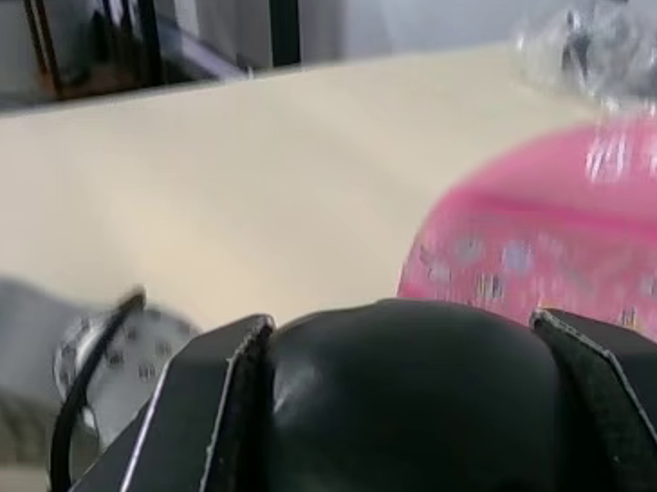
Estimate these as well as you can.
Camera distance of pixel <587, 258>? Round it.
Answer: 9 inches.
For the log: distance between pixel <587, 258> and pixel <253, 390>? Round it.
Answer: 7 inches.
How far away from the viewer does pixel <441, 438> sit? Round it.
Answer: 3 inches.
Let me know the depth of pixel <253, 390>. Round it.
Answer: 3 inches.
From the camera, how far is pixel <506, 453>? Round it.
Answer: 3 inches.
